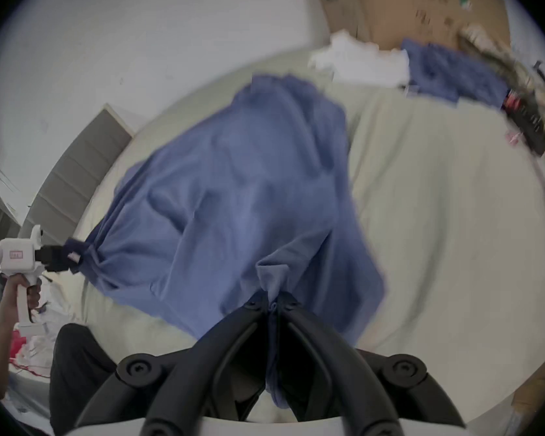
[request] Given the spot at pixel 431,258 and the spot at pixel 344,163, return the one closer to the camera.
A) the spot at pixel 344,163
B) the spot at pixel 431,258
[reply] B
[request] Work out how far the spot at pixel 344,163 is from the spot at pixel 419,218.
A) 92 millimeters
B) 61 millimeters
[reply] A
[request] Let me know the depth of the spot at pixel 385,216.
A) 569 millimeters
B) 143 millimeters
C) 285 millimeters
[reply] B
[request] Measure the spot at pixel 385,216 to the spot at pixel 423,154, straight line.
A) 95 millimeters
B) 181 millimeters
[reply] A
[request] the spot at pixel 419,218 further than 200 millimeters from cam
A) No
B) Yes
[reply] A
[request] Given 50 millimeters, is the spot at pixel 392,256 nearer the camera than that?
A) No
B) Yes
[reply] A
